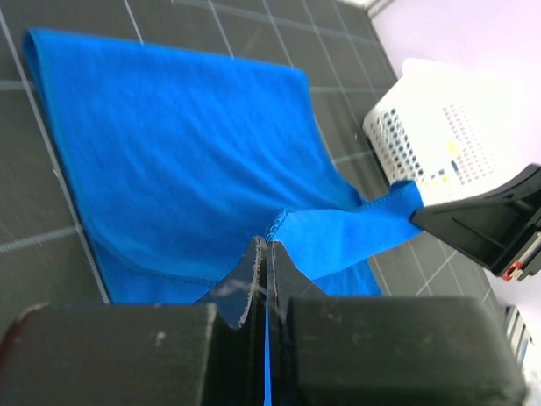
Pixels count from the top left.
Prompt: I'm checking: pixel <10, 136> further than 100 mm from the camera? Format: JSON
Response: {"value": true}

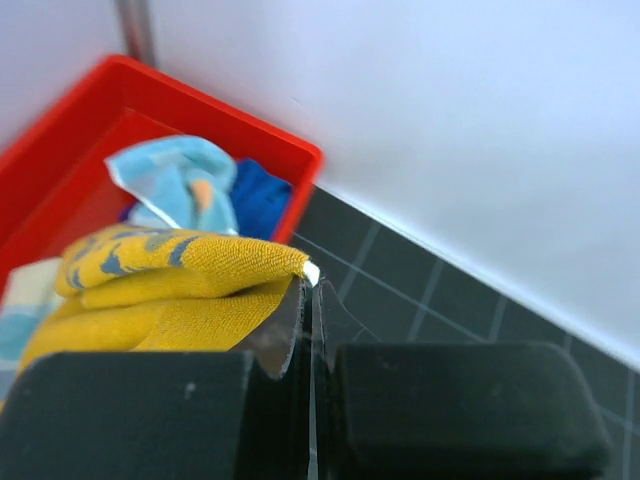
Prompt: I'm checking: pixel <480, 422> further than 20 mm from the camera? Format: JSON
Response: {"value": true}

